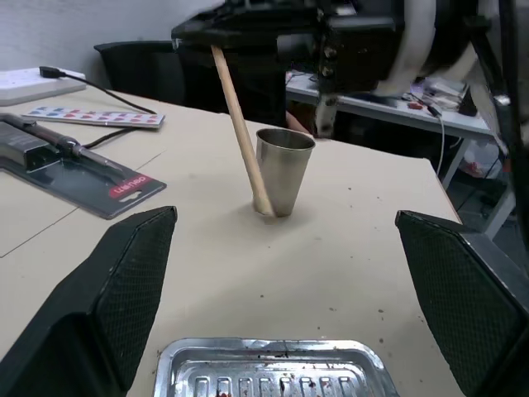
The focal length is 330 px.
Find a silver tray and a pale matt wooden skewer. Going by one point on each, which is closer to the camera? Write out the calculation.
Silver tray: at (223, 367), depth ≈ 19.7 cm
Pale matt wooden skewer: at (228, 93), depth ≈ 16.3 cm
Depths: 16.3 < 19.7
Closer: pale matt wooden skewer
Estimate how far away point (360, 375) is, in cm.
20.8
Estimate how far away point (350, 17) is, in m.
0.142
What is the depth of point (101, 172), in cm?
37.4
